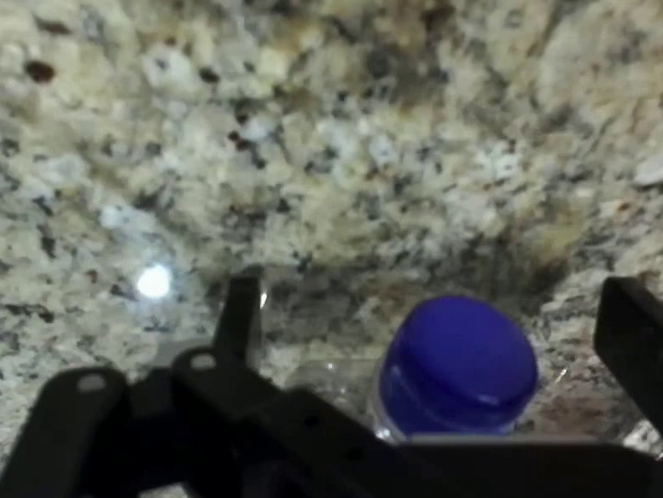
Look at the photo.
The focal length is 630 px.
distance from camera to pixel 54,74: 12 centimeters
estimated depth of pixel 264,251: 16 centimeters
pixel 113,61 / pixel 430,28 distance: 6 centimeters
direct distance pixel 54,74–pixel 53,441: 7 centimeters
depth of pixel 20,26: 11 centimeters
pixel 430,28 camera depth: 12 centimeters
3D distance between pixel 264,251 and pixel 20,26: 7 centimeters
